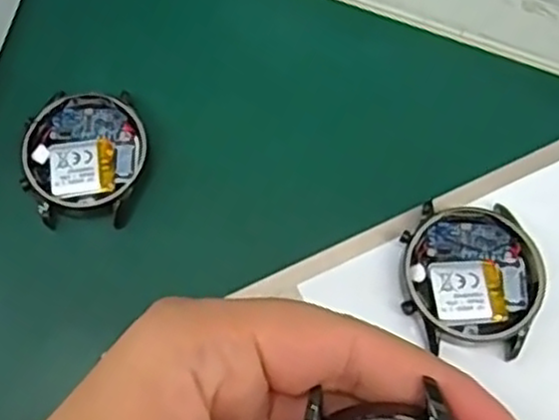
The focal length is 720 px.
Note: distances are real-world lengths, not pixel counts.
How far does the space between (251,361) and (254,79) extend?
163 millimetres

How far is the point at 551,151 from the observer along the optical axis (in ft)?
0.883

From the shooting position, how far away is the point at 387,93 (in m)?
0.299

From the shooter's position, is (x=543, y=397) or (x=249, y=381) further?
(x=543, y=397)

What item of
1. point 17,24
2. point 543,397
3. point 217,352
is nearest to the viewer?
point 217,352

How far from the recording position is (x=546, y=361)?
0.806 ft

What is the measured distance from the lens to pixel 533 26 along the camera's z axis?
0.286 meters

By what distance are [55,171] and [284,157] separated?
9.7 centimetres

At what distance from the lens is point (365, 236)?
0.840 feet

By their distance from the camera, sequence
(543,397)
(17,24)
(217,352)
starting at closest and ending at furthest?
(217,352) → (543,397) → (17,24)

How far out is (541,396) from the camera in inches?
9.45

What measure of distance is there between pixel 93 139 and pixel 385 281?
11.5cm

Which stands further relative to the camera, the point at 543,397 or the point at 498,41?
the point at 498,41

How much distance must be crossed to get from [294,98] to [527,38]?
92 mm

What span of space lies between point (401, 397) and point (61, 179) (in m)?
0.148

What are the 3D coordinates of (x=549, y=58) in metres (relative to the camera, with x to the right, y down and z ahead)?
(0.102, -0.057, 0.281)

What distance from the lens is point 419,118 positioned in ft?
0.985

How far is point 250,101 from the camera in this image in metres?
0.297

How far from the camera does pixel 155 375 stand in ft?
0.489

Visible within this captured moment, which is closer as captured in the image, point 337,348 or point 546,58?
point 337,348

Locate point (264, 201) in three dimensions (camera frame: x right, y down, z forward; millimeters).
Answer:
(-7, -4, 306)

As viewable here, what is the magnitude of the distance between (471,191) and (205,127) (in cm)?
10.7

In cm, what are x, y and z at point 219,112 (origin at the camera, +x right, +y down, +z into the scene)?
(-2.5, -4.0, 29.4)
